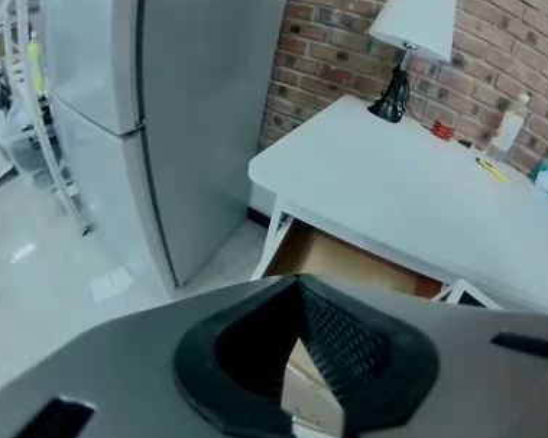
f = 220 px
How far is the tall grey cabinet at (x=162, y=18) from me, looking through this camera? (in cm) 24.2 centimeters
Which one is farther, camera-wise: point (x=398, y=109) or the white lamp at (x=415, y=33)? Point (x=398, y=109)
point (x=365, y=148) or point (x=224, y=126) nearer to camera Point (x=365, y=148)
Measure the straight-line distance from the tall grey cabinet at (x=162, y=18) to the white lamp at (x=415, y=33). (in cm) 49.4 centimeters
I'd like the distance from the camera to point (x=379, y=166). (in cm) 29.8 centimeters
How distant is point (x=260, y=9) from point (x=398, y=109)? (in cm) 46.4 centimeters
